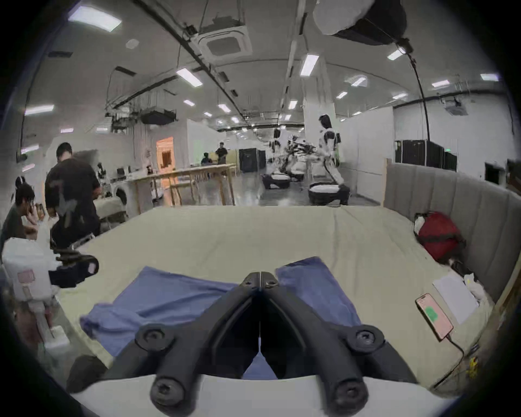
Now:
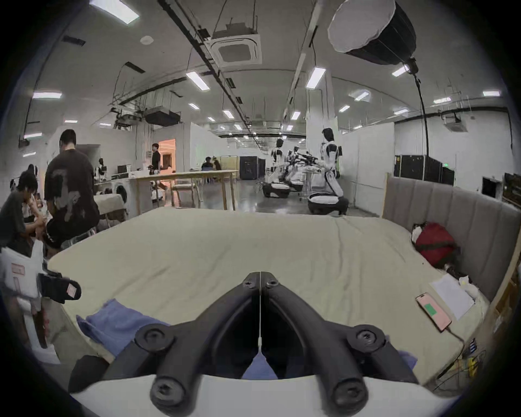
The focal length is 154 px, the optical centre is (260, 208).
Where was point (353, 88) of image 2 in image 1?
[349, 74]
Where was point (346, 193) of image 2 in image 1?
[346, 181]
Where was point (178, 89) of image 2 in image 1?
[171, 88]
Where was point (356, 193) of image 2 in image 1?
[358, 180]
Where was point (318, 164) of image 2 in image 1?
[316, 153]
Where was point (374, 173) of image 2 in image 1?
[375, 159]
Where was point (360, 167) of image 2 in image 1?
[360, 154]
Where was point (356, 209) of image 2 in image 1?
[359, 197]
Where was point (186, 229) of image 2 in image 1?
[181, 229]
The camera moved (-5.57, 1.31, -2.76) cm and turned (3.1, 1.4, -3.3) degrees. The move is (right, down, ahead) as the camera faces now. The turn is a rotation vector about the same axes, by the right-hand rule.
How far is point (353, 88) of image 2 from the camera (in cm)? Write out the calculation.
In image 1: (349, 74)
Lens distortion: too large to triangulate
Depth by eye ≈ 474.1 cm
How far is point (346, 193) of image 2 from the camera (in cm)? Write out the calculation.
In image 1: (346, 181)
Lens distortion: too large to triangulate
Depth by eye ≈ 334.1 cm
